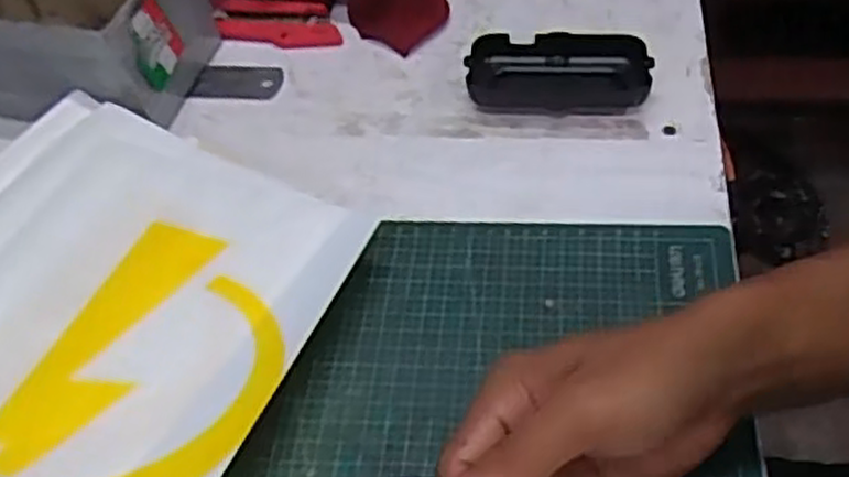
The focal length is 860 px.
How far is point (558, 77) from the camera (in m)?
0.520
